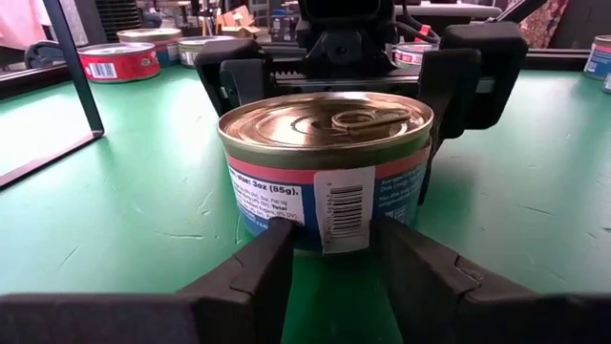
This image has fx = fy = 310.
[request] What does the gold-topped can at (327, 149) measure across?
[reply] ~7.0 cm
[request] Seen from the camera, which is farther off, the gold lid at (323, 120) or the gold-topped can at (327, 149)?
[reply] The gold lid
